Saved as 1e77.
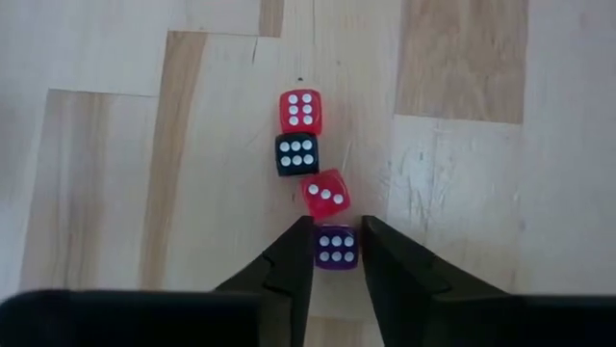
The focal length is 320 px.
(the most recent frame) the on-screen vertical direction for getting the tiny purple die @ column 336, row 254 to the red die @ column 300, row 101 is up
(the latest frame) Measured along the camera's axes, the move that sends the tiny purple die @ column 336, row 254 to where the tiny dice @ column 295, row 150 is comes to 0.013 metres to the left, 0.034 metres up and 0.002 metres back.
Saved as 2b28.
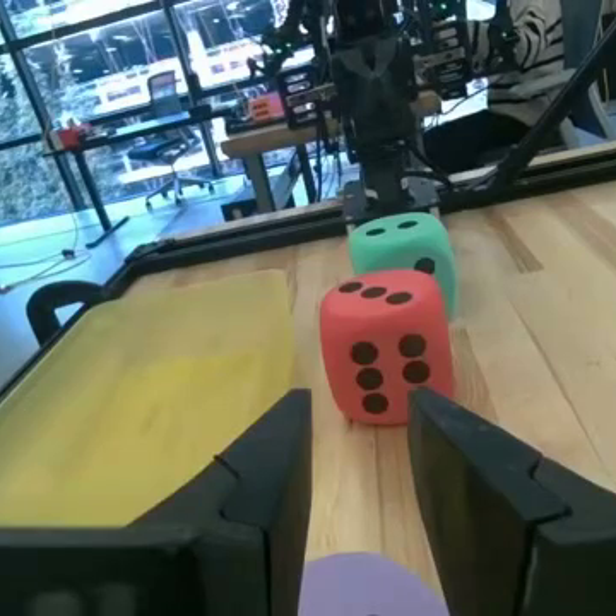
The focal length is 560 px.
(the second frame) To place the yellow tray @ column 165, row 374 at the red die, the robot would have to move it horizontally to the right in the image.
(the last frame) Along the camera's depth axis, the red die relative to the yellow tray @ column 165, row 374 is closer.
